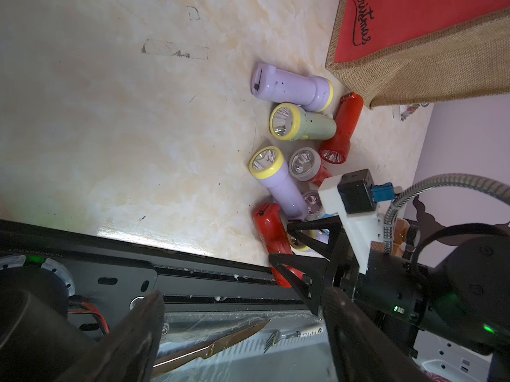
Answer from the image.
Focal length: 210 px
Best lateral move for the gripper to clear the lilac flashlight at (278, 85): left.
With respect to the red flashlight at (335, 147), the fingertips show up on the left side of the frame.
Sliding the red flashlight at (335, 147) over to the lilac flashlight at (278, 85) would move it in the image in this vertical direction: up.
